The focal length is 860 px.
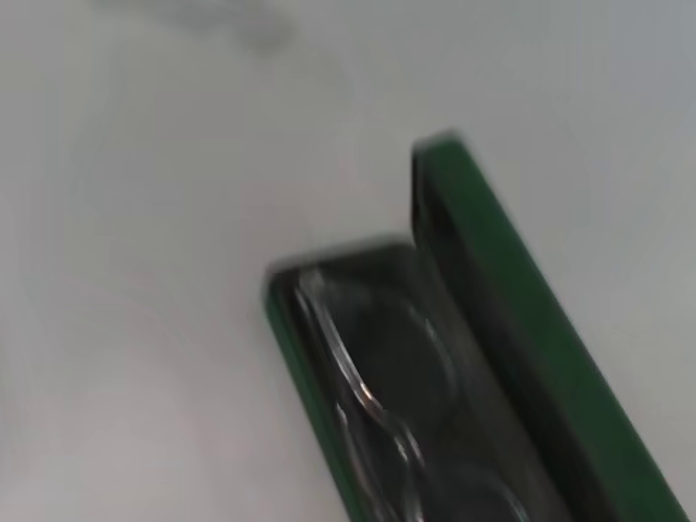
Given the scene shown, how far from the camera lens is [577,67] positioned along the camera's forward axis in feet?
1.451

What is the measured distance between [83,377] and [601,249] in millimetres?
222

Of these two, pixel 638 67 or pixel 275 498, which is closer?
pixel 275 498

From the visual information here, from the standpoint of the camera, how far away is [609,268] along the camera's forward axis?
37.3 centimetres

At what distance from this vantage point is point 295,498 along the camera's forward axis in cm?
28.5

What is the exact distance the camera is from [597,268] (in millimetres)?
371

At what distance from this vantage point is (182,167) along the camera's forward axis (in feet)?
1.139

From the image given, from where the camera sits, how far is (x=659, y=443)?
1.084ft

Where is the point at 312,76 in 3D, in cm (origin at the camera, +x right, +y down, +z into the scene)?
(-1.6, -8.5, 39.3)

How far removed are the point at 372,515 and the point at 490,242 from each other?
94 mm

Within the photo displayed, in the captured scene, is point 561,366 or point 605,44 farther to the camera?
point 605,44

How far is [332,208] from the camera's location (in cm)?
35.4

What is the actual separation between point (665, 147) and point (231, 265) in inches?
9.04

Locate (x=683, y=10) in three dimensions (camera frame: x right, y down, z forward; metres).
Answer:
(0.190, -0.142, 0.492)

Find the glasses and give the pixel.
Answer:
[386, 427]

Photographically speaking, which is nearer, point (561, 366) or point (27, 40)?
point (561, 366)

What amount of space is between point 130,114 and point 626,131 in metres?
0.237

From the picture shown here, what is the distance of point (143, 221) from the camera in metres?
0.329
